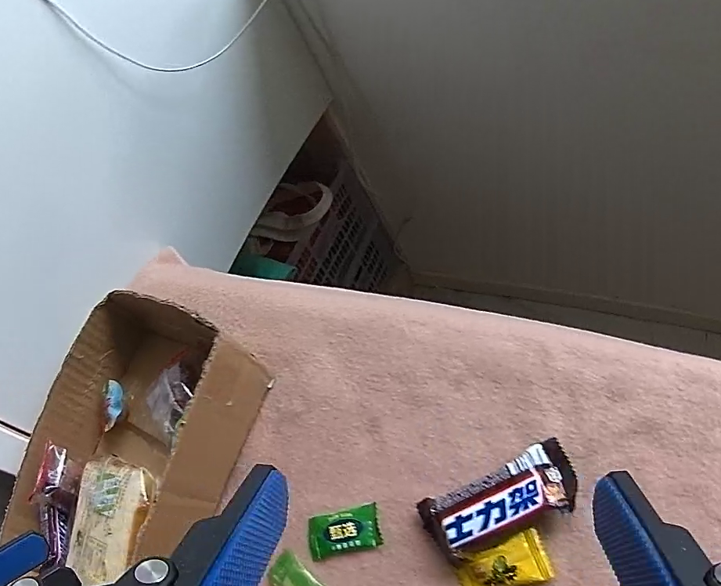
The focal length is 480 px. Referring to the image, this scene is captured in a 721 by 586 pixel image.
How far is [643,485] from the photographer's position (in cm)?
19.8

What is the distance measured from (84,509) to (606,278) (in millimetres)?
918

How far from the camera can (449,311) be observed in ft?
1.00

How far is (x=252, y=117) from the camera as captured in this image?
60.6 cm

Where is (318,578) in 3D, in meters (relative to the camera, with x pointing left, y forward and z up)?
(0.029, 0.239, -0.160)

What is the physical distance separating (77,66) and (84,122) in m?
0.06

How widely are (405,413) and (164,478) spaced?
14.5 cm

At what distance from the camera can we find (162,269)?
46.3 cm

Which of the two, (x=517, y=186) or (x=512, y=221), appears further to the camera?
(x=512, y=221)

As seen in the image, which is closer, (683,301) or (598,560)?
(598,560)

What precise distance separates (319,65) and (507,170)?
1.118 feet

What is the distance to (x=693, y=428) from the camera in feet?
0.66

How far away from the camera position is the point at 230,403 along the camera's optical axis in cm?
28.6

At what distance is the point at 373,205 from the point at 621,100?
0.53 m

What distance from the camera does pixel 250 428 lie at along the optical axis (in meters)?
0.31

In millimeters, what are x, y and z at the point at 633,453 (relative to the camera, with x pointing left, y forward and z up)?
(-139, 208, -81)

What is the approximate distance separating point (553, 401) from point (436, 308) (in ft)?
0.33

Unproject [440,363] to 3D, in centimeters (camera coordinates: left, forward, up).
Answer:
(-4.7, 28.0, -4.2)

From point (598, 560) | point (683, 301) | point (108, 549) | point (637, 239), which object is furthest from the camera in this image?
point (683, 301)

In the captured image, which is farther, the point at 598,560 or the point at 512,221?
the point at 512,221

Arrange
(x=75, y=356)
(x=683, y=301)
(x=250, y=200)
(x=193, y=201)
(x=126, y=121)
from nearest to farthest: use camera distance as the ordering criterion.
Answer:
(x=75, y=356), (x=126, y=121), (x=193, y=201), (x=250, y=200), (x=683, y=301)

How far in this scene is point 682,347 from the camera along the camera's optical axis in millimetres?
855

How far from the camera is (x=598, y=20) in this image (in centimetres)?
44.2
